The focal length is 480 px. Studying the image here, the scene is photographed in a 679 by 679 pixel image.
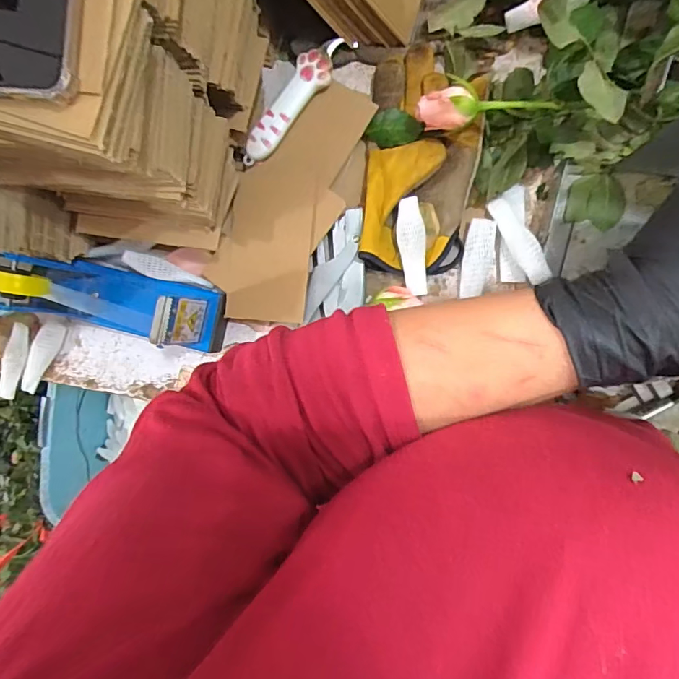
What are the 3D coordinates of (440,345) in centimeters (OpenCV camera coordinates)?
(4.2, 0.3, 20.1)

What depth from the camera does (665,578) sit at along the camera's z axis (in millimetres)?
137

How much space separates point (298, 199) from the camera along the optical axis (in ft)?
1.53

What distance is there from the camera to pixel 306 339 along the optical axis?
0.23 m

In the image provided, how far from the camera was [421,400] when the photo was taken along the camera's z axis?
206 millimetres

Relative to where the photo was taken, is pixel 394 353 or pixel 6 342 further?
pixel 6 342

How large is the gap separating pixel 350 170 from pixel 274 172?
7.4 centimetres

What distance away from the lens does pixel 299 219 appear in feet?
1.53

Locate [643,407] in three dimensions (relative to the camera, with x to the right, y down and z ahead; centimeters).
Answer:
(27.8, 6.3, 44.7)

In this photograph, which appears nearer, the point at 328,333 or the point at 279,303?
the point at 328,333

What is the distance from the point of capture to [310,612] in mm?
132

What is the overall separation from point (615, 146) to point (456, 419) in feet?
1.11

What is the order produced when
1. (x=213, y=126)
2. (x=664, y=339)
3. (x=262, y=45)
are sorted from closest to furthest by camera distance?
(x=664, y=339) < (x=213, y=126) < (x=262, y=45)

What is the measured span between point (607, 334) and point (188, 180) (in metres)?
0.31

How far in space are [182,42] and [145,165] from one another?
0.09 meters

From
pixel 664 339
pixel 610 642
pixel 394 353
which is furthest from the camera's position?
pixel 394 353

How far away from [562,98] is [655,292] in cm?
27.9

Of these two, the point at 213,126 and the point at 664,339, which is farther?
the point at 213,126

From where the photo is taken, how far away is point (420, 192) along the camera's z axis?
0.46m

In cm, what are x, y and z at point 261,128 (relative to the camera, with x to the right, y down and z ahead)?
(-7.5, -20.0, 46.7)

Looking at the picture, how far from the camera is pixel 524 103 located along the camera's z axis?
39.8 centimetres

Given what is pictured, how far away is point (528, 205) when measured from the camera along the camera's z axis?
0.47m
